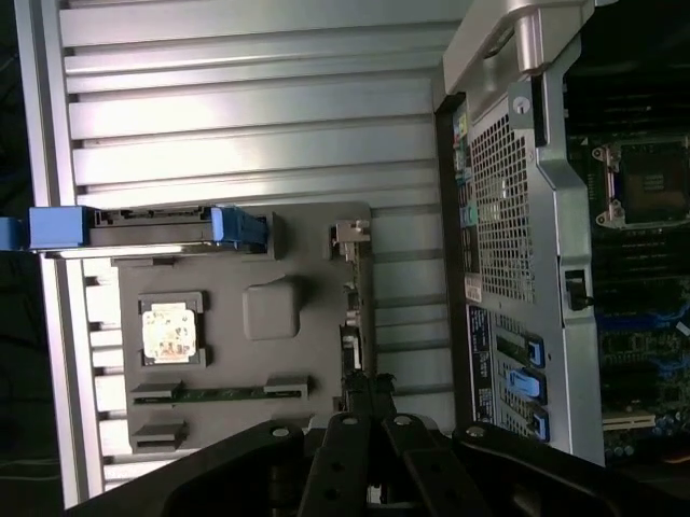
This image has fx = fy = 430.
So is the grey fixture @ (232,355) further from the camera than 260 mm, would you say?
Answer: yes
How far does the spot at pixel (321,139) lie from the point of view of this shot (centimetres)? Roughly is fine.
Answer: ~37 cm
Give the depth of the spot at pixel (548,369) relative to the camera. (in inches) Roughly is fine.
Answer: ~9 in
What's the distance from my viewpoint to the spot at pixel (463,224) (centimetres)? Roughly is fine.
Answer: ~35 cm
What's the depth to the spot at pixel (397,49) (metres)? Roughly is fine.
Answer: ~0.36 m
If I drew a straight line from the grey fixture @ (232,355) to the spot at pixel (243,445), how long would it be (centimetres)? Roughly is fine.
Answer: ~28 cm
